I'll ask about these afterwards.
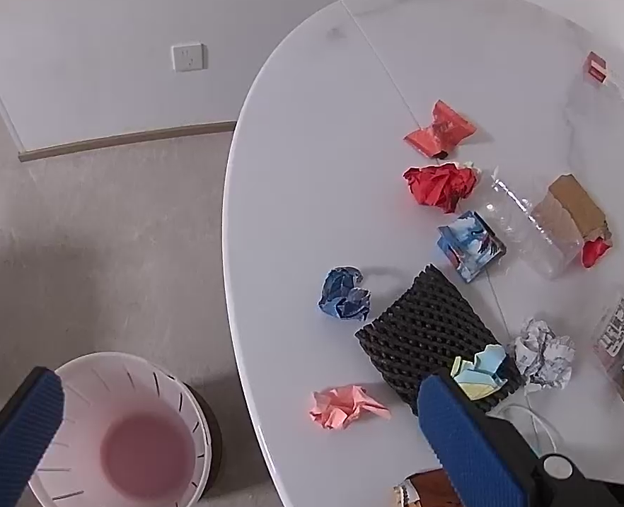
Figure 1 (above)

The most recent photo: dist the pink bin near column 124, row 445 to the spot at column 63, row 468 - 0.160 m
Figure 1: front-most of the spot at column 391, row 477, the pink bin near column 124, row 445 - The spot at column 391, row 477
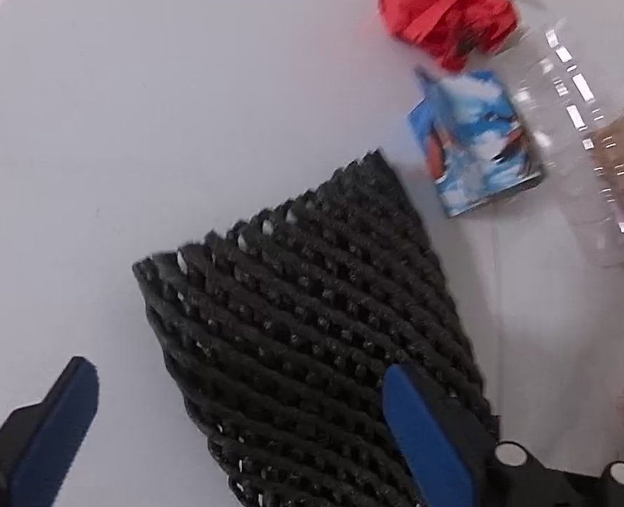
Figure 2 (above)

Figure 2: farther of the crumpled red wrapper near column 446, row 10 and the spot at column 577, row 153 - The spot at column 577, row 153
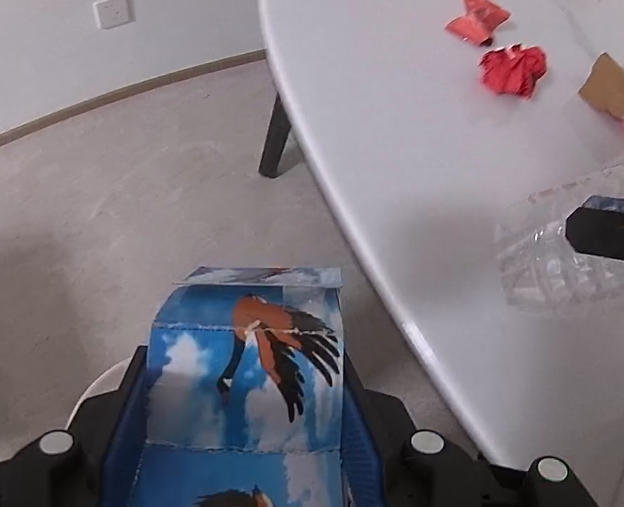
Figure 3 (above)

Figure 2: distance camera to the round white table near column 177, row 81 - 0.155 m
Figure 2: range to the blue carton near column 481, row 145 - 0.151 m
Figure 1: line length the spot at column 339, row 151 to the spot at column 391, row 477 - 0.314 m
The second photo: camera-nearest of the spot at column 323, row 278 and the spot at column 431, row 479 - The spot at column 431, row 479
